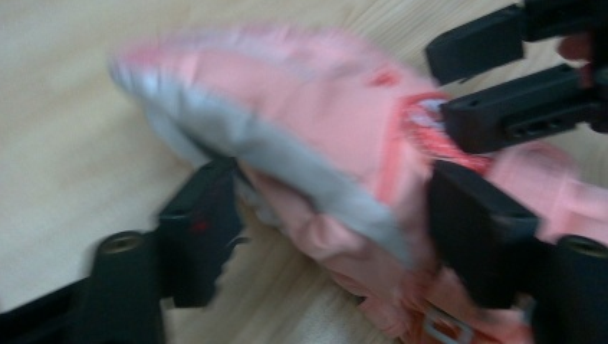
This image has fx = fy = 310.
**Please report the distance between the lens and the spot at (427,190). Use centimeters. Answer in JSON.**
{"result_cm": 9.1}

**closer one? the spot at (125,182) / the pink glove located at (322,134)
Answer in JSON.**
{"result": "pink glove located at (322,134)"}

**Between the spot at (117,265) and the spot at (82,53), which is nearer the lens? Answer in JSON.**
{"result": "spot at (117,265)"}

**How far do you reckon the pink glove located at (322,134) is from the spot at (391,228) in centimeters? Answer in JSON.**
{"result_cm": 3.4}

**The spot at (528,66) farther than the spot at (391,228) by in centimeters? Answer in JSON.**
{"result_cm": 14.7}

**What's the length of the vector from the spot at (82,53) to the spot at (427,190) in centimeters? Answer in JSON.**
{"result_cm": 19.1}

